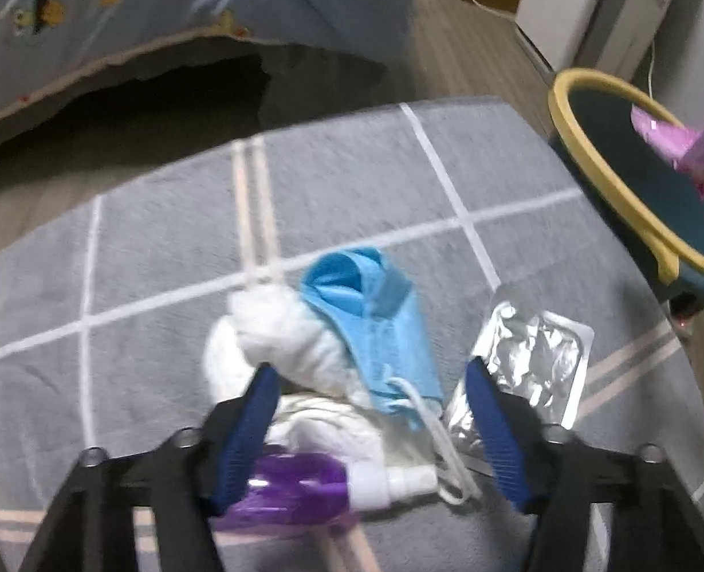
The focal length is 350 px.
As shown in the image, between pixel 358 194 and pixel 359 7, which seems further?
pixel 359 7

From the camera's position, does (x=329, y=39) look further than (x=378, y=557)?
Yes

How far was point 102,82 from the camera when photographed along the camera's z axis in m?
0.441

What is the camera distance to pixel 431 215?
0.208m

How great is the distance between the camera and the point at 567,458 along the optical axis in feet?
0.204

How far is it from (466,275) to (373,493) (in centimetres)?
12.4

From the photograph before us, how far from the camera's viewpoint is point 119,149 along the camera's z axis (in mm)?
556

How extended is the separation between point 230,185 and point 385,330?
0.487 feet

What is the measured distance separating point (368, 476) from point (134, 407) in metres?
0.126

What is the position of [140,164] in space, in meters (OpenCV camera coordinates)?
(-0.392, -0.219, 0.536)

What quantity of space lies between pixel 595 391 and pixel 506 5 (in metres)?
1.461

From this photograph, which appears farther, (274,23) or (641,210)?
(274,23)

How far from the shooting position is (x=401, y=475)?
12.9 centimetres

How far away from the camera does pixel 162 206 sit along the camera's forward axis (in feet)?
0.684

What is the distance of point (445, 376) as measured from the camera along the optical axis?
167mm

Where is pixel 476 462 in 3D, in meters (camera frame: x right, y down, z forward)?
(0.058, 0.085, 0.146)

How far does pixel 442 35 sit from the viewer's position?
78.4 cm
